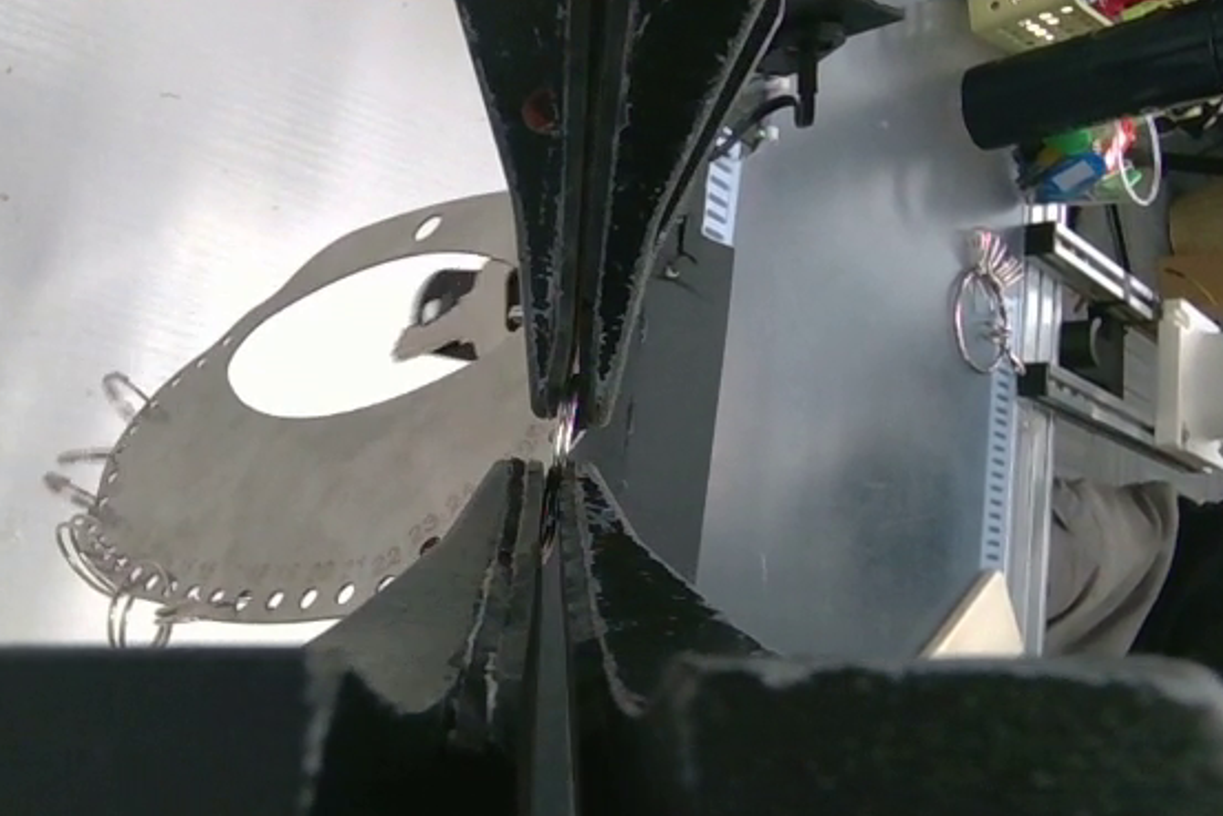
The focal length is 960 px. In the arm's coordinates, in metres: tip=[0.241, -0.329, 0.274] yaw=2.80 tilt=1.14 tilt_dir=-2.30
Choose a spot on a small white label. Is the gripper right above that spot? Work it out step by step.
Small white label: pixel (726, 213)
Going straight down, the gripper lands at: (104, 478)
Gap right in the image ~ 0.336 m
Gap up in the image ~ 0.159 m
Image right, in the arm's axes = (cos(yaw), sin(yaw)) = (cos(2.80), sin(2.80)) = (-0.942, 0.335)
Image up, in the arm's axes = (-sin(yaw), cos(yaw)) = (-0.335, -0.942)
Move = gap right * image right + gap up * image up = 0.336 * (-0.942, 0.335) + 0.159 * (-0.335, -0.942) = (-0.370, -0.037) m
Goal = tip + move = (0.241, -0.329) + (-0.370, -0.037) = (-0.129, -0.366) m
Length of the move = sqrt((-0.370)**2 + (-0.037)**2) = 0.372 m
Lined up (within 0.02 m)? 0.372 >= 0.02, so no
